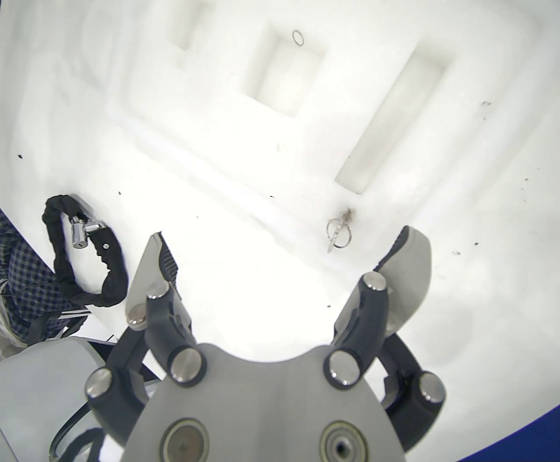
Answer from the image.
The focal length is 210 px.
Seen from the camera, the small key at (338, 229) lies at a depth of 6.0 in.
As the crow flies, the small key at (338, 229) to point (252, 249) is 4.3 in.
Point (321, 77) lies at roughly 5.4 in from the camera.
The camera sees point (247, 237) at a depth of 9.0 in.
